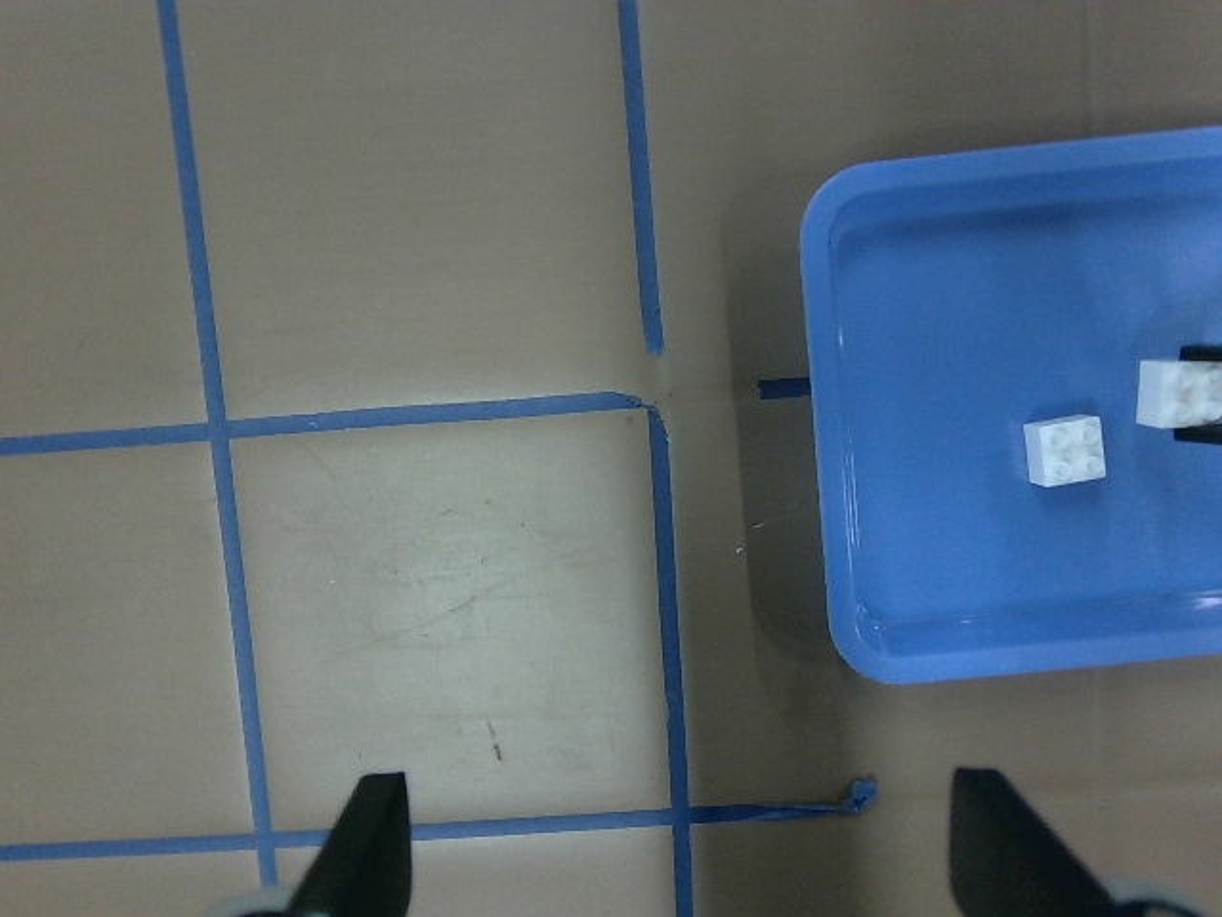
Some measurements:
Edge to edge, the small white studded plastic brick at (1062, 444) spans 3.7cm.
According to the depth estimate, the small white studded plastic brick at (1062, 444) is 46.1cm from the camera.
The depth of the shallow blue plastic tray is 47.3cm.
